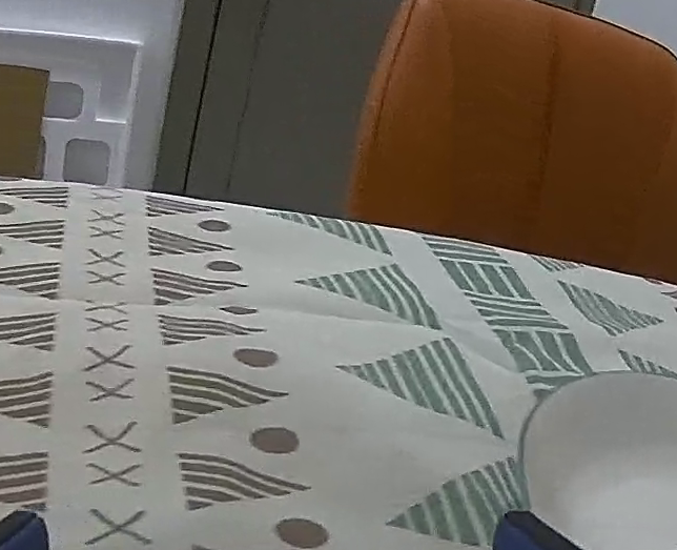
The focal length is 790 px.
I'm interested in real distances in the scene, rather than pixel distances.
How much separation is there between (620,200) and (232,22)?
3.369 feet

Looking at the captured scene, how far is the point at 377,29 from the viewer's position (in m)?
1.64

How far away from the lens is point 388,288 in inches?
16.98

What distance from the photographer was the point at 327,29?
5.315 ft

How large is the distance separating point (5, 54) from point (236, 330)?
4.561ft

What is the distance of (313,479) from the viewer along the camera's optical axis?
0.28 m

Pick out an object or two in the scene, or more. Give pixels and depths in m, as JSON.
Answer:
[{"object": "orange chair", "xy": [536, 129], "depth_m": 0.784}]

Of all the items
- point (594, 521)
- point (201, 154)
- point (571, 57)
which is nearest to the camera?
point (594, 521)

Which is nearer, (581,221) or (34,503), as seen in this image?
(34,503)

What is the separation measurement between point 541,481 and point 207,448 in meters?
0.12

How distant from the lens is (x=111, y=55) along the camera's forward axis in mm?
1544

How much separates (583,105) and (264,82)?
3.223 feet

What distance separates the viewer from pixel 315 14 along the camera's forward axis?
5.256ft

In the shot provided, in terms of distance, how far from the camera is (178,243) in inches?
16.76

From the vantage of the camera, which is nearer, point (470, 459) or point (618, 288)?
point (470, 459)

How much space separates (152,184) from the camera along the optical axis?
1.69m

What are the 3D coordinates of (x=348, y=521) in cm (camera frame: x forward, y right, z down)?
(26.9, 0.4, 8.7)

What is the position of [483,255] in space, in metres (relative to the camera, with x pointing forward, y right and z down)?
(0.519, 0.097, -0.014)
